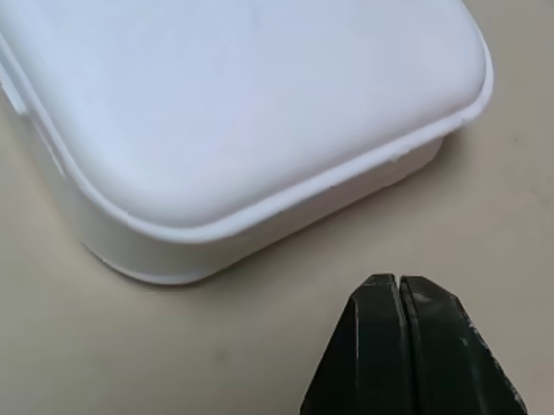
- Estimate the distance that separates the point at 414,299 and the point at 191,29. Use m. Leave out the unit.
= 0.061
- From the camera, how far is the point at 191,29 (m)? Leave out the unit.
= 0.115
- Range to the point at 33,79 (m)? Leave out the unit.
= 0.106
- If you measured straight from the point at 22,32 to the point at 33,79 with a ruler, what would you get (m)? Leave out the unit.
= 0.008
